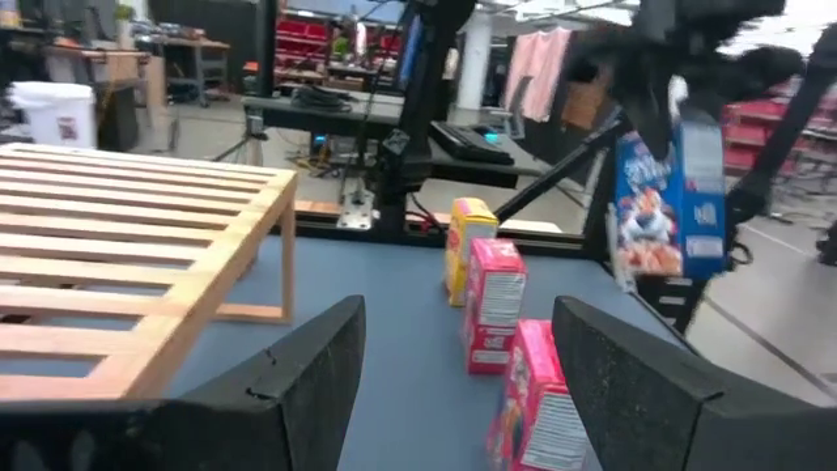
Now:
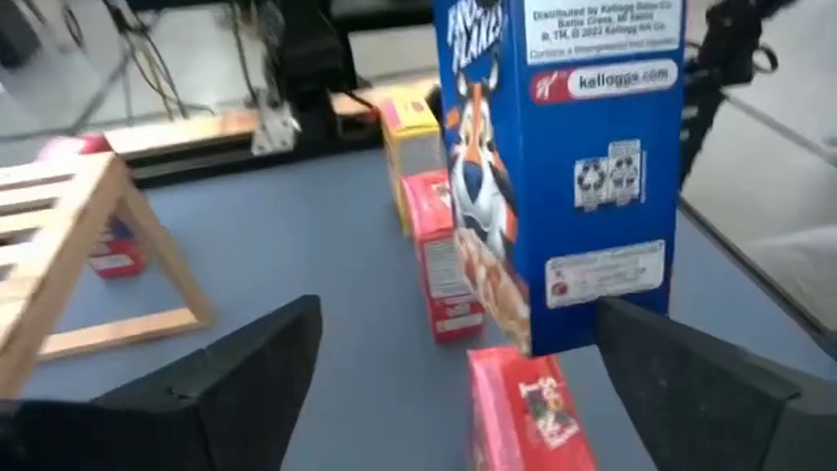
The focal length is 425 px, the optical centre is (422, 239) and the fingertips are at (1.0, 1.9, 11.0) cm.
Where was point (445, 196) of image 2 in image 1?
[503, 250]
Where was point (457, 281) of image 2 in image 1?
[502, 313]
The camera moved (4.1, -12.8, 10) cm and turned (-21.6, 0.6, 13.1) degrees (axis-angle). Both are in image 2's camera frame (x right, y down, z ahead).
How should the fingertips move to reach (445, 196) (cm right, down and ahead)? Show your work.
Same point in image 1: (503, 250)
Lens distortion: small
Without the rotation = (503, 250) rotated by (21.6, -0.6, -13.1) degrees = (485, 65)
Parallax in y = 65 - 196 = -131 px
Pixels from centre = 65 - 239 = -174 px
Depth = (focal length * move down - pixels from centre * move ahead) / parallax = (425 * (-12.8) - (-174) * 10) / (-131) = (-5440 - (-1740)) / (-131) = -3700 / (-131) = 28.2 cm
Right of the camera = (x - centre x) * depth / focal length = (445 - 422) * 28.2 / 425 = 1.5 cm
Down from the camera = (y - centre y) * depth / focal length = (196 - 239) * 28.2 / 425 = -2.9 cm
Offset = (right, down, depth) - fingertips = (1.5, -2.9, 28.2) - (1.0, 1.9, 11.0) = (0.5, -4.8, 17.2) cm
Would closing now pinch that exact spot? no
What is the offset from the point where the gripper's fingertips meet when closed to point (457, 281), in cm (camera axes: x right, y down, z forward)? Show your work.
Same point in image 1: (502, 313)
Lens distortion: small
Without the rotation = (502, 313) rotated by (21.6, -0.6, -13.1) degrees = (495, 132)
Parallax in y = 132 - 281 = -149 px
Pixels from centre = 132 - 239 = -107 px
Depth = (focal length * move down - pixels from centre * move ahead) / parallax = (425 * (-12.8) - (-107) * 10) / (-149) = (-5440 - (-1070)) / (-149) = -4370 / (-149) = 29.3 cm
Right of the camera = (x - centre x) * depth / focal length = (457 - 422) * 29.3 / 425 = 2.4 cm
Down from the camera = (y - centre y) * depth / focal length = (281 - 239) * 29.3 / 425 = 2.9 cm
Offset = (right, down, depth) - fingertips = (2.4, 2.9, 29.3) - (1.0, 1.9, 11.0) = (1.4, 1.0, 18.3) cm
Would closing now pinch that exact spot? no
